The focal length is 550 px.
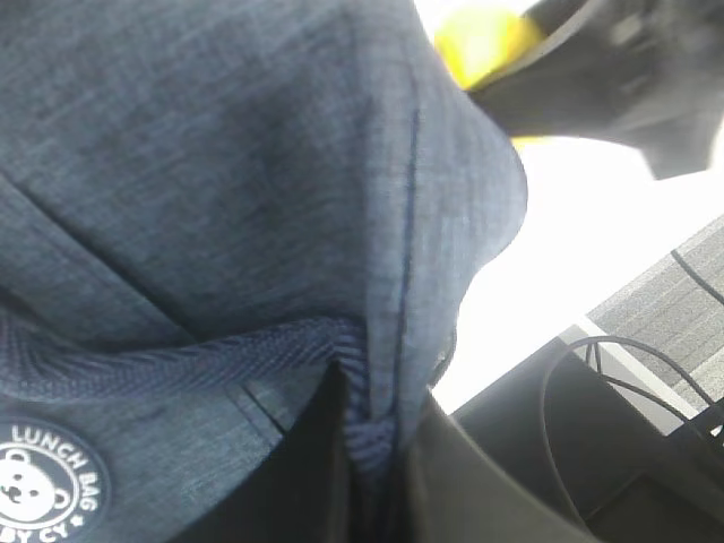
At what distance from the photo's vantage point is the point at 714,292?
4.729 ft

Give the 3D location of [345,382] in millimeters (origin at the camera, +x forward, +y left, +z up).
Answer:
(105, 3, -24)

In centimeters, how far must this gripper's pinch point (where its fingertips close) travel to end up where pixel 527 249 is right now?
26.2

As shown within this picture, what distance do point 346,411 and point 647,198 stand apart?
347 mm

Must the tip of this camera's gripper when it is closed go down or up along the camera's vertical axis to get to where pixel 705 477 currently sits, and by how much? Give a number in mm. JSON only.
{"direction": "down", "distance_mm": 168}

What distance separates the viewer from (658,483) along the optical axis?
53.2cm

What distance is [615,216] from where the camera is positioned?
0.37 m

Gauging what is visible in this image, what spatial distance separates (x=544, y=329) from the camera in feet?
1.21

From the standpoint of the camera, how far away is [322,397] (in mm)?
100

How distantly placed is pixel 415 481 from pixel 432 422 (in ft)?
0.06

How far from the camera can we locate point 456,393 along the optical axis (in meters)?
0.36

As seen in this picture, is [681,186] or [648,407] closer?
[681,186]

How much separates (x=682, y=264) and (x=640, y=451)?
0.97 meters

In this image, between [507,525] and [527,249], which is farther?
[527,249]

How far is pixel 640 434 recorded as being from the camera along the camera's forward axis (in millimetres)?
590

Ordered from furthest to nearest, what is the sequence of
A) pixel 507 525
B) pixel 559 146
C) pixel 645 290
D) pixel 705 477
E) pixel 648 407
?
1. pixel 645 290
2. pixel 648 407
3. pixel 705 477
4. pixel 559 146
5. pixel 507 525

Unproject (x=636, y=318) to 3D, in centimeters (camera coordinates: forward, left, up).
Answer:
(141.7, -69.3, -16.4)

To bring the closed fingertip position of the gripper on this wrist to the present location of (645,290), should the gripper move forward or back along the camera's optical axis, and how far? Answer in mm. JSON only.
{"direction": "forward", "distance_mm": 1293}

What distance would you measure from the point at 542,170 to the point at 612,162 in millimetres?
52

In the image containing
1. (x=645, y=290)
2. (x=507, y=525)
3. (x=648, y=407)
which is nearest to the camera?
(x=507, y=525)

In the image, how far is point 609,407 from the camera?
2.045 ft

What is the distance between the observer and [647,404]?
0.70 m

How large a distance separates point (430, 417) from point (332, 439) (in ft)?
0.06

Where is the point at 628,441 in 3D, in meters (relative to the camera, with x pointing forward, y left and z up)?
(0.589, -0.280, -0.198)

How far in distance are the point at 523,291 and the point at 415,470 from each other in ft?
0.98

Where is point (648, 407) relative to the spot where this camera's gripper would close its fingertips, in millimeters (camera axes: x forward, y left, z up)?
(574, -352, -155)

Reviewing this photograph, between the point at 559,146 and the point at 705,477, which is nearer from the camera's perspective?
the point at 559,146
